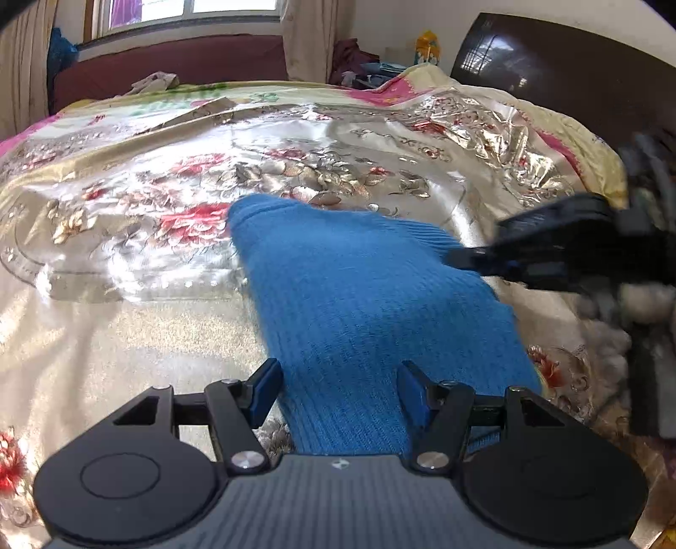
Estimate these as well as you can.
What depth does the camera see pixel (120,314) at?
~197 mm.
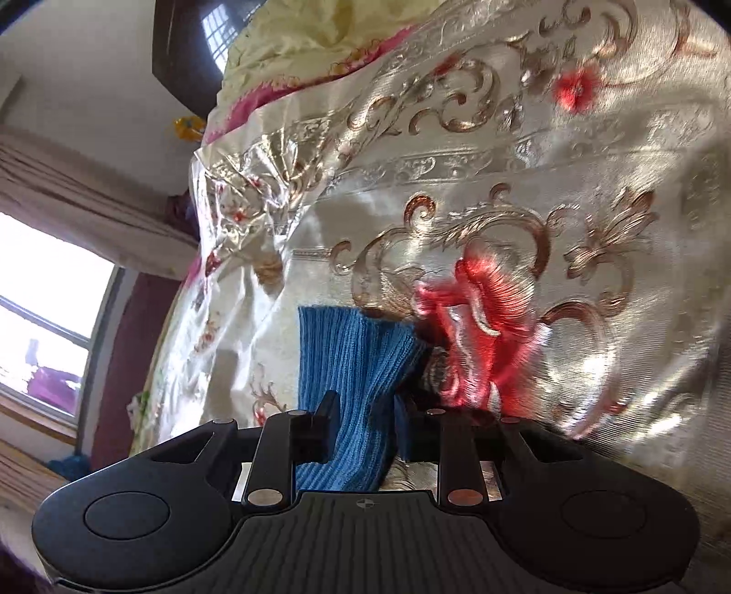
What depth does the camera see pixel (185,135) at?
~1308 mm.
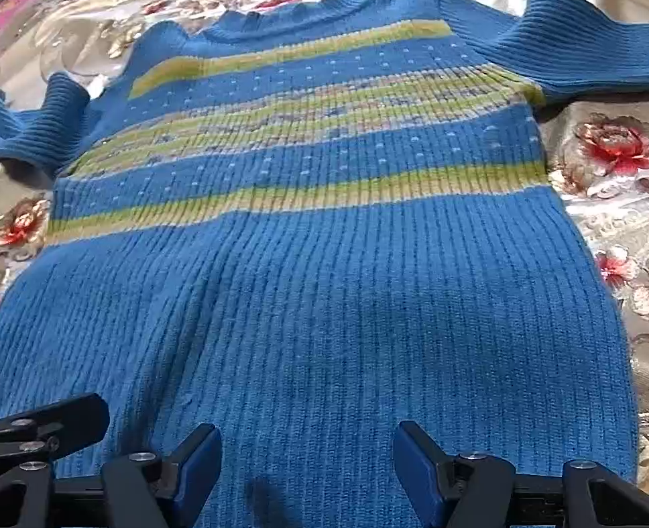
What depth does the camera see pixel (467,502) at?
~75 mm.
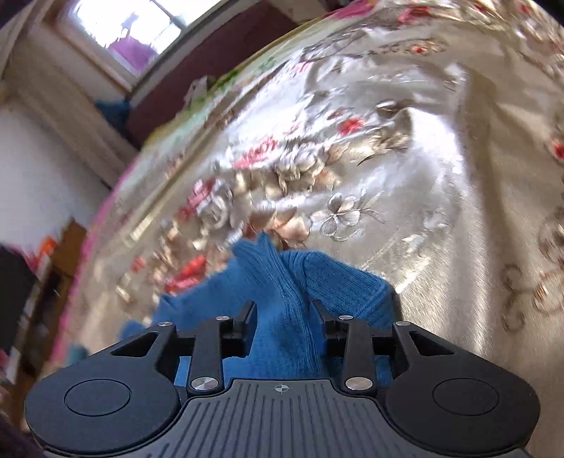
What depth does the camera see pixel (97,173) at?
~1929 mm.
